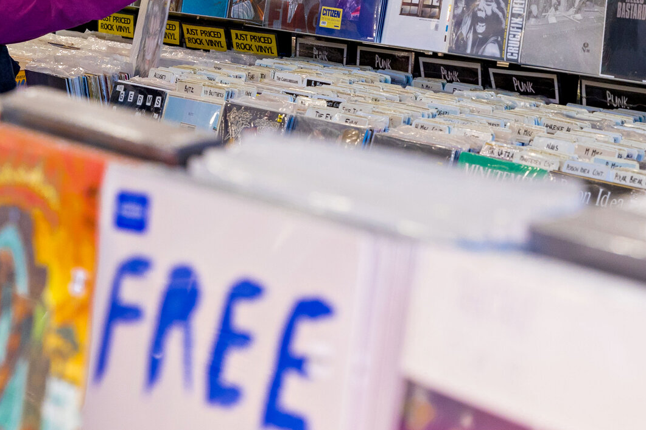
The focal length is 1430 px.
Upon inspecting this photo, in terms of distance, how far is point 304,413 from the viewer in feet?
3.29

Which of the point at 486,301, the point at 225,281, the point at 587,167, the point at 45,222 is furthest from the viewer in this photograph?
the point at 587,167

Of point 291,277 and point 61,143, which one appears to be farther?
point 61,143

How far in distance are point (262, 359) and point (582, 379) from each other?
282 mm

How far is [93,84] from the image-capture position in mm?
3805

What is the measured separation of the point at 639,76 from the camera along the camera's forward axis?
3.46 m

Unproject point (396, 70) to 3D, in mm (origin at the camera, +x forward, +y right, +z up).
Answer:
(4181, 217, 424)

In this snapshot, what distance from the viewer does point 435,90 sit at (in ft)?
12.2

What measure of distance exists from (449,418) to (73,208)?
449 millimetres

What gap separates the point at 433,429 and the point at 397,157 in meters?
0.30

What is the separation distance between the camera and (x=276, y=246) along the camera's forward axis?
40.3 inches

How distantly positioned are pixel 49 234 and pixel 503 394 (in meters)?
0.53

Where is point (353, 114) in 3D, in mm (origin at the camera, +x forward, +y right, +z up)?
(3121, 67, 222)

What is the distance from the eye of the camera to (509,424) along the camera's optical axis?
890 mm

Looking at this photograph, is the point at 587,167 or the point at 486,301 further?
the point at 587,167

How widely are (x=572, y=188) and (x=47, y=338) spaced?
1.58 ft

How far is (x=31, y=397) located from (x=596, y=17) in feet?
8.32

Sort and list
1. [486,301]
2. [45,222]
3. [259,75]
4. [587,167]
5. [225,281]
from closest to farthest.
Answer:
1. [486,301]
2. [225,281]
3. [45,222]
4. [587,167]
5. [259,75]

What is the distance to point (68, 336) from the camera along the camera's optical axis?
4.08 feet

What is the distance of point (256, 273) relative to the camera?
3.43ft

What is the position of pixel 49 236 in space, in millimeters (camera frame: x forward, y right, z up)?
(1270, -242, -19)

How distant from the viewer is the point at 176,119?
3.41 m

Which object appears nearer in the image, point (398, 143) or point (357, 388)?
point (357, 388)
